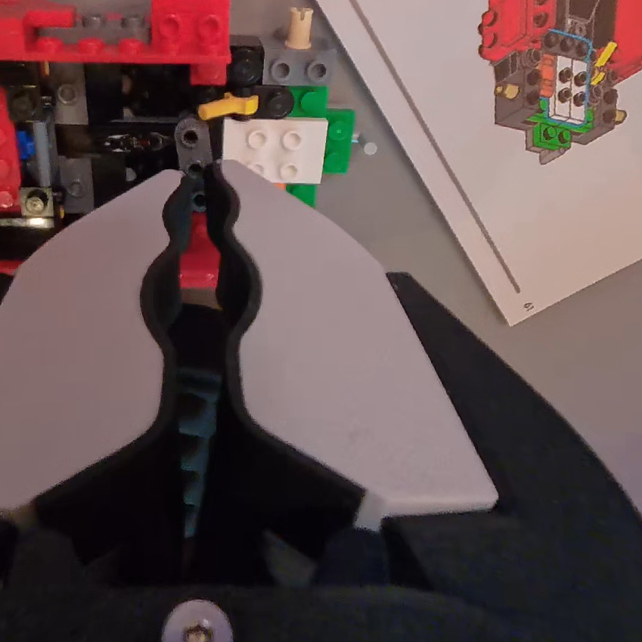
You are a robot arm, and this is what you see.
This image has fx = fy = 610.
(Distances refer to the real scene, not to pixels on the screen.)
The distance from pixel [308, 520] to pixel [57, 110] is 0.103 m.
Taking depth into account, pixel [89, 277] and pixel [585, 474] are 0.069 m apart.
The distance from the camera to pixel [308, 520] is 0.074 m.
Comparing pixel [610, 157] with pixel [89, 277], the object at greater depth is pixel [610, 157].
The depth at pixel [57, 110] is 0.124 m.
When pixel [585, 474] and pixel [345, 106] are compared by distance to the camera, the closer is pixel [585, 474].
